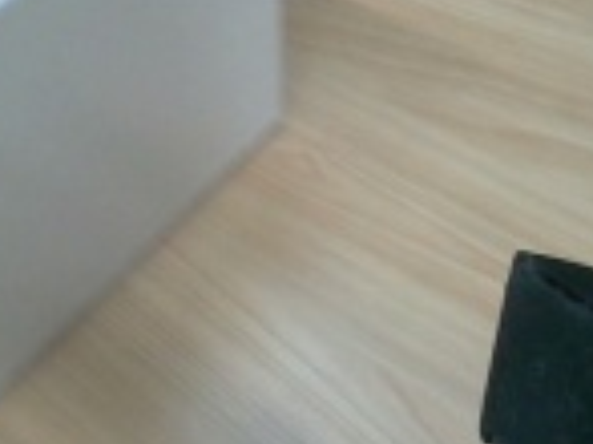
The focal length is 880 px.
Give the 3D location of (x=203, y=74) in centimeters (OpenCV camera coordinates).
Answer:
(-3.2, -5.0, 30.3)

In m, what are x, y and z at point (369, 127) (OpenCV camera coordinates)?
(0.027, -0.038, 0.374)

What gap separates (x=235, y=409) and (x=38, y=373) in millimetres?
72

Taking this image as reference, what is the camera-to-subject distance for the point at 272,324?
0.317 m

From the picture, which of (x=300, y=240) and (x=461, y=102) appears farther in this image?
(x=461, y=102)

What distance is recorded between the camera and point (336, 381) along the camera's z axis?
0.305 metres

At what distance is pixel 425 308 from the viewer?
12.69 inches

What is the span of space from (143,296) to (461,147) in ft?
0.452

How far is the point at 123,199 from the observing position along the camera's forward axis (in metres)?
0.299

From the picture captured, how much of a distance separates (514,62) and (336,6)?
80mm

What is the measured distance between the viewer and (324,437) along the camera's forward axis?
0.959ft

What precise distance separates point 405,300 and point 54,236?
126 mm

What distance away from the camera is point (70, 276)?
29.6 centimetres

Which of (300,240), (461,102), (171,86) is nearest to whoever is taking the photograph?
(171,86)

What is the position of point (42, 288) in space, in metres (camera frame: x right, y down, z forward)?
(-0.085, 0.022, 0.286)

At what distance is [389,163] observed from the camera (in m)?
0.362

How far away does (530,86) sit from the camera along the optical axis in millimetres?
386

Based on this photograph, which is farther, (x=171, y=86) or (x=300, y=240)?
(x=300, y=240)

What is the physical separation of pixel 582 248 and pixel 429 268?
2.06 inches

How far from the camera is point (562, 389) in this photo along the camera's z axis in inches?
3.72

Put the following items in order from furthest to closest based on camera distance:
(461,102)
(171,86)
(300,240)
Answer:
(461,102) → (300,240) → (171,86)

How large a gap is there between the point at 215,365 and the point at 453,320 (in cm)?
8.2
